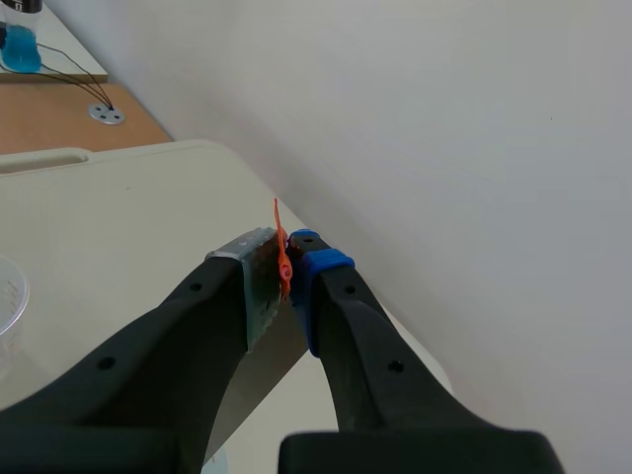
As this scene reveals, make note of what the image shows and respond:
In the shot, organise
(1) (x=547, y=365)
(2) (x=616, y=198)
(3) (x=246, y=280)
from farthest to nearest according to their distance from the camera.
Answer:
(1) (x=547, y=365) > (2) (x=616, y=198) > (3) (x=246, y=280)

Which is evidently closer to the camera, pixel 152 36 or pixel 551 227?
pixel 551 227

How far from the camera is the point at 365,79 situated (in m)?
0.62

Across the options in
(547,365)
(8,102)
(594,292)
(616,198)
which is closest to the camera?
(616,198)

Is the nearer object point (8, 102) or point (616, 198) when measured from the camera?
point (616, 198)

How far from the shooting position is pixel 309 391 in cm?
42.7

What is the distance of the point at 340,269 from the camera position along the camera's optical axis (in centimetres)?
10.3

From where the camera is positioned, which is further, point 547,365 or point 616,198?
point 547,365

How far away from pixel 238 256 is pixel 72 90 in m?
1.03

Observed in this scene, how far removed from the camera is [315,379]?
44.1 cm

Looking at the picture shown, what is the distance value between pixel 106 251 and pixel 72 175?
0.385 ft

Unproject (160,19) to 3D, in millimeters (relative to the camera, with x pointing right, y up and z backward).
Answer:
(-353, 470, -833)

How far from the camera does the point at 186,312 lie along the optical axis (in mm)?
78

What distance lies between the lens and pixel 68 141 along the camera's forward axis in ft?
2.63

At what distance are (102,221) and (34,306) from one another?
123 millimetres

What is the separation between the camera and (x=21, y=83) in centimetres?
83.3

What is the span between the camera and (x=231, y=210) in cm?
55.8

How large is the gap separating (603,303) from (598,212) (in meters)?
0.14

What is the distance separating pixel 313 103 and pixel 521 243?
16.42 inches

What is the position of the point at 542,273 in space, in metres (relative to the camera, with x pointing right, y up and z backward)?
(0.327, -0.057, -0.570)

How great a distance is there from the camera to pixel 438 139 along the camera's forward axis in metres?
0.59

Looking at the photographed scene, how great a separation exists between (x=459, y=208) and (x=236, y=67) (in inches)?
19.93

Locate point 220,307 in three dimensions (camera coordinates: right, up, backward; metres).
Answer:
(-0.024, -0.017, -0.091)
